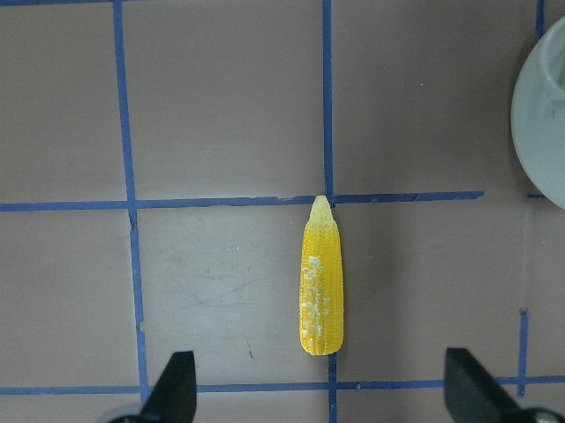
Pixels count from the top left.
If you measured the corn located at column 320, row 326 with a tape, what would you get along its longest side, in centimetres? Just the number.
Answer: 18.6
